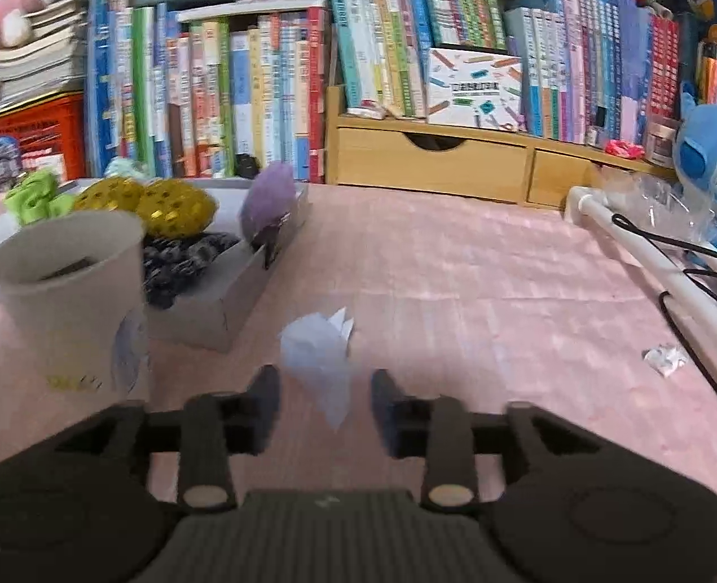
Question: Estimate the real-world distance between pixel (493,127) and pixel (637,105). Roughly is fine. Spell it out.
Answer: twenty-four centimetres

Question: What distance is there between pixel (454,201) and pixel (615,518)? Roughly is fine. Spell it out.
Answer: forty-six centimetres

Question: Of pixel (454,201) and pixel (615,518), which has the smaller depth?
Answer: pixel (615,518)

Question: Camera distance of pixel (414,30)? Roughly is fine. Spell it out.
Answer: forty-seven centimetres

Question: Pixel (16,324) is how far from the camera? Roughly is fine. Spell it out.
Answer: twelve centimetres

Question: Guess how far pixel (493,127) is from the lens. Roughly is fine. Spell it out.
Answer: forty-seven centimetres

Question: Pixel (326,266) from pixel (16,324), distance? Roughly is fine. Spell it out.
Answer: twenty-three centimetres

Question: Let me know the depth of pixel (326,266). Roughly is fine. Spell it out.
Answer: thirty-three centimetres

